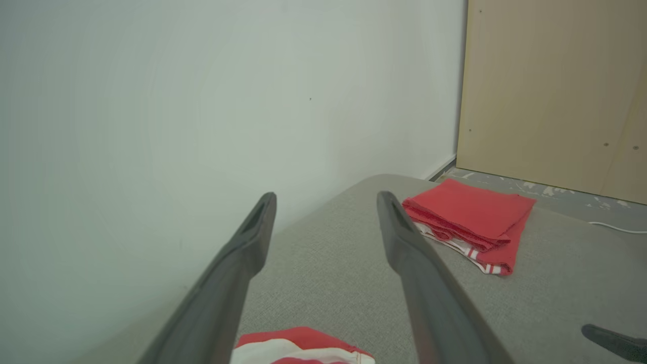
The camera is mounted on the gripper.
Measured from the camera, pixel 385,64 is 30.3 inches away.
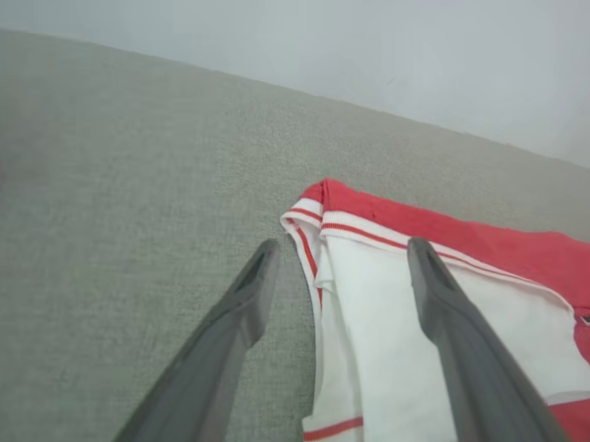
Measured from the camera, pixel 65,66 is 11.9 inches away.
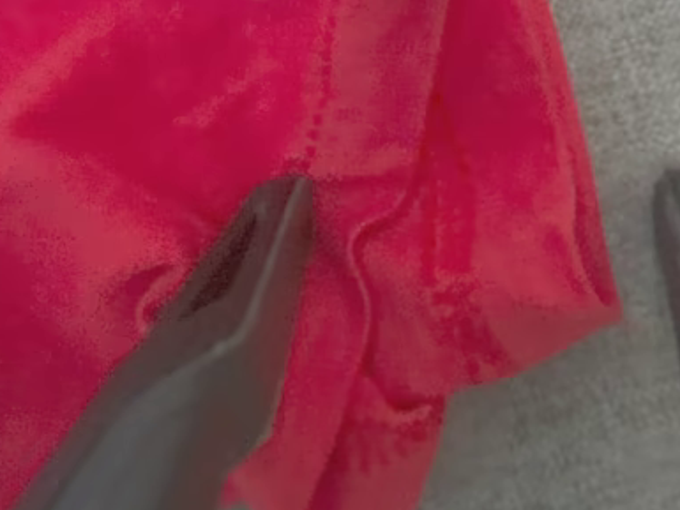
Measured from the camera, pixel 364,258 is 4.1 inches away.
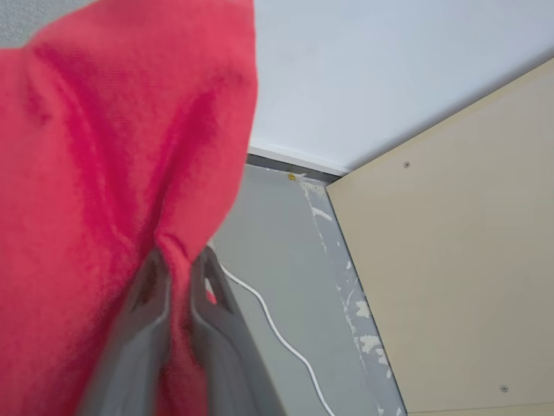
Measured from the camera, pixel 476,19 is 22.0 inches away.
